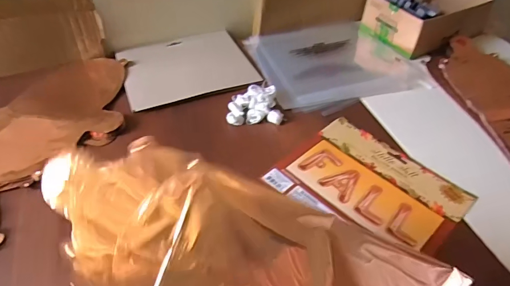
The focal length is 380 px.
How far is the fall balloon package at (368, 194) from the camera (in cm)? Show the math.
Opposite edges: (299, 148), (447, 236)
Physical size ≈ 20.0 cm
Size in the image = √((447 − 299)² + (236 − 148)²) = 172 px
Distance = focal length × physical size / size in the image = 380 × 20.0 / 172 = 44.2 cm
